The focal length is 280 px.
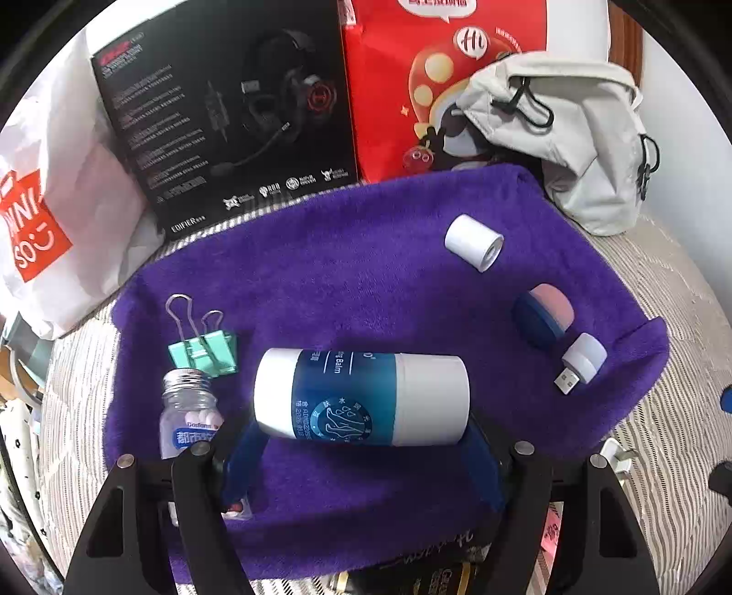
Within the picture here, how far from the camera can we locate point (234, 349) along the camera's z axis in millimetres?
152

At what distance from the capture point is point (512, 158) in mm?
228

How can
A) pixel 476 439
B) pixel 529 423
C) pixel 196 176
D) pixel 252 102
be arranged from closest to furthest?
pixel 476 439, pixel 529 423, pixel 252 102, pixel 196 176

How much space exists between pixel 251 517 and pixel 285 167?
0.26 meters

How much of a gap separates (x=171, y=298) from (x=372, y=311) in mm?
144

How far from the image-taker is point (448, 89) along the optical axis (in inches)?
6.81

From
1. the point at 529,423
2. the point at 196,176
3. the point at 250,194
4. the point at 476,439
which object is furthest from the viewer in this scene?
the point at 250,194

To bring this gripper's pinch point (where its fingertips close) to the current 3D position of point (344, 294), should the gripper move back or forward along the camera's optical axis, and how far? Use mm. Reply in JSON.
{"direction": "forward", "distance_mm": 44}

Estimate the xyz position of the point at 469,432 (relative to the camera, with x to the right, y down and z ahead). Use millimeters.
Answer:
(37, 39, 86)

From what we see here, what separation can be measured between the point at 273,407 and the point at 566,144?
0.25 m

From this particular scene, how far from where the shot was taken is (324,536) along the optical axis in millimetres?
97

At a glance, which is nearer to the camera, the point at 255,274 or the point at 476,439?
the point at 476,439

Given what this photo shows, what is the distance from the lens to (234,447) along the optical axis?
2.84 inches

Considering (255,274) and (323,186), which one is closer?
(255,274)

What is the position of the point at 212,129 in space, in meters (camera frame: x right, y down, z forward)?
(-0.124, -0.156, 0.170)

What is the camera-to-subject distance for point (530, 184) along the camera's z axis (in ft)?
0.61

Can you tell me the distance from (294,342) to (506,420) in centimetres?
12.5

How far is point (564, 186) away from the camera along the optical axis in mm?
191

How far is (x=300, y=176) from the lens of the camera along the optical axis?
0.24m

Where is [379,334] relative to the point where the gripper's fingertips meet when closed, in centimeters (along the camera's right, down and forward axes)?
(1.0, -2.5, 2.7)

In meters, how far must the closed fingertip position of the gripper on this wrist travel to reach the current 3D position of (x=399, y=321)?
0.05

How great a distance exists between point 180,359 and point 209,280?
6.5cm

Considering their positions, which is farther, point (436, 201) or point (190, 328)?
point (436, 201)

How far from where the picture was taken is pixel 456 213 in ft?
0.67

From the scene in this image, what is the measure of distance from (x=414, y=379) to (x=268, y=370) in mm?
50

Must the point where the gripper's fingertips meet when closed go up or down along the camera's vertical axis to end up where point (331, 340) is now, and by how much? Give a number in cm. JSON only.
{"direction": "up", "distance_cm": 2.2}

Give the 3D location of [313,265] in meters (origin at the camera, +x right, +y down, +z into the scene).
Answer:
(-0.033, -0.036, 0.191)
